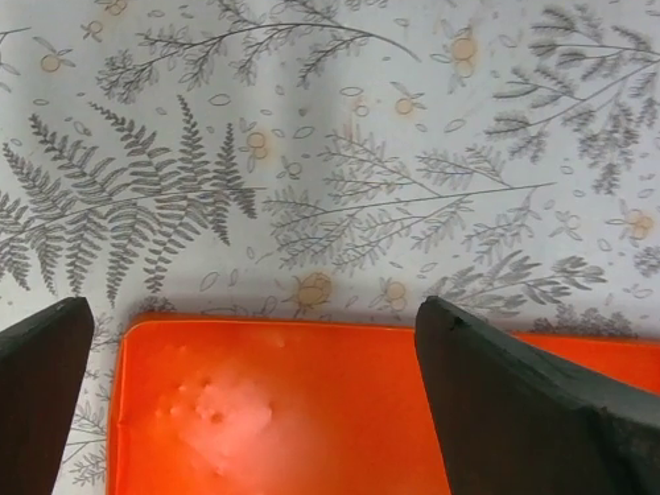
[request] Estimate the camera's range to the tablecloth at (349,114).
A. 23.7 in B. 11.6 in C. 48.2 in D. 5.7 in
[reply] B.
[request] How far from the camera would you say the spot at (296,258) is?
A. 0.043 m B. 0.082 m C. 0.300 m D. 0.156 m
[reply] C.
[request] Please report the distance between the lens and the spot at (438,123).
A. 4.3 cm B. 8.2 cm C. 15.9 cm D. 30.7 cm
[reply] D.
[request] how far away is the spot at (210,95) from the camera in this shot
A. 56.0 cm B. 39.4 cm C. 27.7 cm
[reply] C.
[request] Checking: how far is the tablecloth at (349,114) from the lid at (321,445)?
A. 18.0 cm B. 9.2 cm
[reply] A.
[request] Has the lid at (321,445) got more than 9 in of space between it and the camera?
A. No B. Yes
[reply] B.
